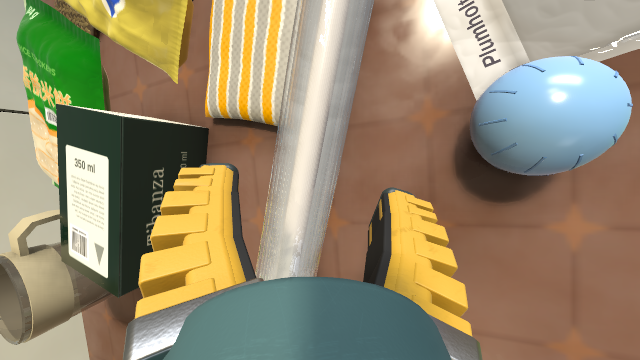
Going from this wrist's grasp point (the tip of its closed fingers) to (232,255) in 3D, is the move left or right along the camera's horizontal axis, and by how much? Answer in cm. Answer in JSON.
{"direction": "left", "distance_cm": 2.0}

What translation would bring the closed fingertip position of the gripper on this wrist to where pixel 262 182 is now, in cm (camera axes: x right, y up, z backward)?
(-4.9, 1.3, -9.4)

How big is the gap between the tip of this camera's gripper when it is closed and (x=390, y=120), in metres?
0.095

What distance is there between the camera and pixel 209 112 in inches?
8.20

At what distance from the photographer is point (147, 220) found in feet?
0.629

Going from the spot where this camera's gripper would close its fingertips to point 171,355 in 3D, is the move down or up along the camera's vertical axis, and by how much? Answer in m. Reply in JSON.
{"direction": "down", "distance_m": 0.017}

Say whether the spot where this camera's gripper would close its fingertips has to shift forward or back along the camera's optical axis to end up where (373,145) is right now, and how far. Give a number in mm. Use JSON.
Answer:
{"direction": "forward", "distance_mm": 53}

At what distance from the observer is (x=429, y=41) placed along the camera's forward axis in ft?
0.494

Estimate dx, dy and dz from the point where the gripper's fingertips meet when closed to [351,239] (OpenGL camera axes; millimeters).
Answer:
(31, -34, -68)

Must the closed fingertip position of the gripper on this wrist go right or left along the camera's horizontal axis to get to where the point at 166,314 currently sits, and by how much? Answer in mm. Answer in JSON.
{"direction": "left", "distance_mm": 27}

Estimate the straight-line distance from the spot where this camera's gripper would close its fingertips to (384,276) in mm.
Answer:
55

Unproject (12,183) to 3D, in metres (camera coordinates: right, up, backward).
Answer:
(-0.611, -0.007, -0.446)

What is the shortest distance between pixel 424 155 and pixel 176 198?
150mm

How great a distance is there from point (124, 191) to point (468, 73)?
257mm

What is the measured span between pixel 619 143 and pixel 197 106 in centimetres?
31.5

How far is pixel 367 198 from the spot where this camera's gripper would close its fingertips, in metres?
0.073

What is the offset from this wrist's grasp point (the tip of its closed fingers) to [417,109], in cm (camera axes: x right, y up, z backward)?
(7.4, 6.5, -4.0)

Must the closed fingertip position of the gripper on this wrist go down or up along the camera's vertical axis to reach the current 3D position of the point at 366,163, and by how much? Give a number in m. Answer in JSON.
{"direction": "up", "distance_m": 0.028}

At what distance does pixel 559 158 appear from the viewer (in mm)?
96

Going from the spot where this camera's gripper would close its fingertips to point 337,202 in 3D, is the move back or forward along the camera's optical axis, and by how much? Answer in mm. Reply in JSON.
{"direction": "forward", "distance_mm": 69}
